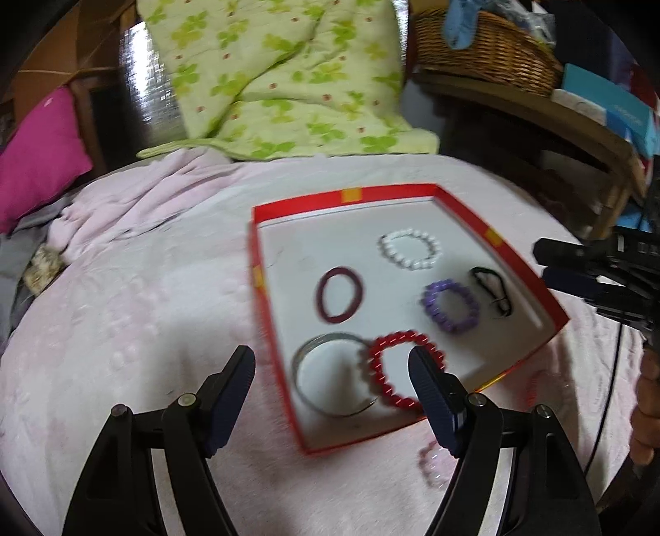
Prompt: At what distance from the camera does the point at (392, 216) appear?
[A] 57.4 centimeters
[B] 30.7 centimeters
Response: B

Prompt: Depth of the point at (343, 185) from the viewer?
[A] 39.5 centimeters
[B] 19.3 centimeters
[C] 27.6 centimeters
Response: A

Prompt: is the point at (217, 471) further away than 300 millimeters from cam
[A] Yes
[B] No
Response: B

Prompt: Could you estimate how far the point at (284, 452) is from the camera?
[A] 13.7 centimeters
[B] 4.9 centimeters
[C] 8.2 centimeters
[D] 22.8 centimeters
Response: A

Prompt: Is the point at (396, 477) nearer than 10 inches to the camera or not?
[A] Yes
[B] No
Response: A

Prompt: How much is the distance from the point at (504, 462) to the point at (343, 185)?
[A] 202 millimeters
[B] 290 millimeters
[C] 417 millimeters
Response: C

